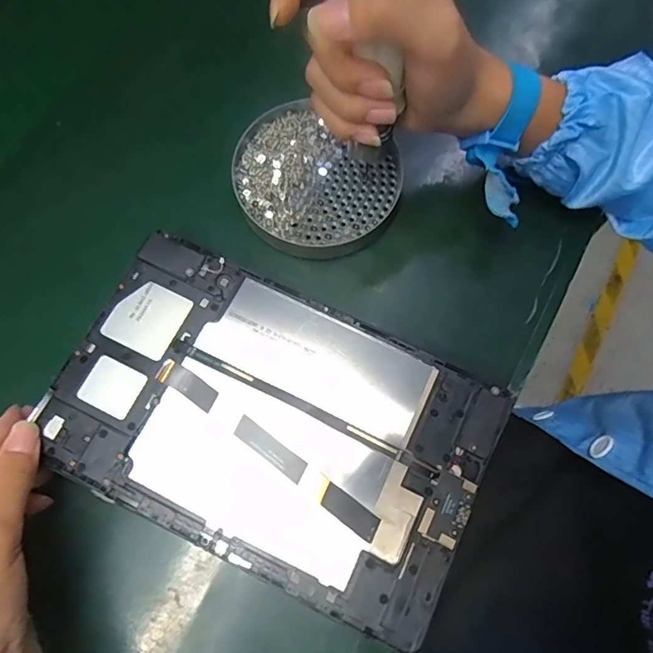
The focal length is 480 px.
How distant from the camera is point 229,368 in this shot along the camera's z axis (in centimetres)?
28.0

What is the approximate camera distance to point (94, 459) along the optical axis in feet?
0.86

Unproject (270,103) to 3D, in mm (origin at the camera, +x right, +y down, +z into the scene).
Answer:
(-40, -159, 347)

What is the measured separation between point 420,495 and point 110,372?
0.619ft

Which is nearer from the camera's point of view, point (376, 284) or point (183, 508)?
point (183, 508)

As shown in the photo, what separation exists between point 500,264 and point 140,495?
267 millimetres

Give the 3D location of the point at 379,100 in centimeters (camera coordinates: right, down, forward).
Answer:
(2.6, -11.0, 23.7)

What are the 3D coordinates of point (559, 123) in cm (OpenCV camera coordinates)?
(13.3, -11.5, 27.5)

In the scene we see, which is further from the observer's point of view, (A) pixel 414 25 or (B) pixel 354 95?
(B) pixel 354 95

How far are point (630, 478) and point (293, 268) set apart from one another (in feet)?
0.88

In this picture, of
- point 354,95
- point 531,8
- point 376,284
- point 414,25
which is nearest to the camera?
point 414,25

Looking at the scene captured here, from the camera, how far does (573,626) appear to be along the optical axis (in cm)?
35.0

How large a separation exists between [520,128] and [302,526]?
25.3 cm

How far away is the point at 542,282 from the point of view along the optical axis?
32.7cm

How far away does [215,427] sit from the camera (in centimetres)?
27.1

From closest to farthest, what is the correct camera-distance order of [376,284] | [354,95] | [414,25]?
[414,25]
[354,95]
[376,284]

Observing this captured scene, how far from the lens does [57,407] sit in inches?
10.71

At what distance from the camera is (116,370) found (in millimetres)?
279

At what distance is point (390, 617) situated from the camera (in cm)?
24.4

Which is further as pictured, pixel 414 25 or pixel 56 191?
pixel 56 191

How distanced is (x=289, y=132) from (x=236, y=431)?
0.21 metres

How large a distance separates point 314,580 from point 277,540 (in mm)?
28

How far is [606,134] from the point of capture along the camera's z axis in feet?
0.94
